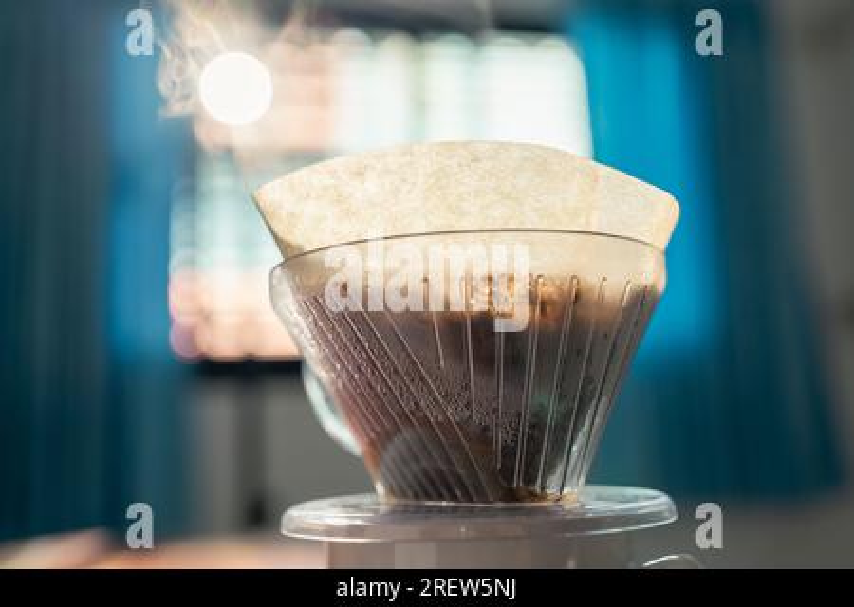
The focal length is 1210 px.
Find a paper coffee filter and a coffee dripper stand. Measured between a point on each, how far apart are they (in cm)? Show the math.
Paper coffee filter: pixel (460, 196), depth ≈ 36.0 cm
Coffee dripper stand: pixel (479, 524), depth ≈ 33.5 cm
Gap in the image plane ≈ 9.3 cm
Depth gap = 36.0 − 33.5 = 2.5 cm
Distance = √(gap in the image plane² + depth gap²) = √(9.3² + 2.5²) = 9.6 cm
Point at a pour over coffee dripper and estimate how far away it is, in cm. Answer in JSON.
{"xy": [469, 348], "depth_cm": 34.8}
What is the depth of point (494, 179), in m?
0.36
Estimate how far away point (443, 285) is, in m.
0.35
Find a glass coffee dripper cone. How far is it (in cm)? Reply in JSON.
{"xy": [473, 351], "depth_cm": 34.8}
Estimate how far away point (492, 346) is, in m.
0.35
